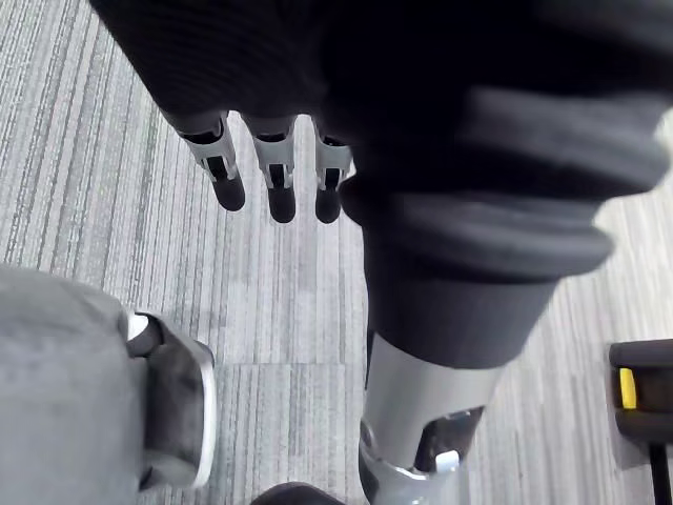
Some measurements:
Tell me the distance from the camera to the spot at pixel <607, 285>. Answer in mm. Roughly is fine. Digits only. 1133
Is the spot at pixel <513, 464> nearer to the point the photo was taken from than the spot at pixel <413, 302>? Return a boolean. False
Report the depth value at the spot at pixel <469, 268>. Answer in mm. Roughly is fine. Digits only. 60
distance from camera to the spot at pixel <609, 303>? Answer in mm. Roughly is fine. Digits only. 1121
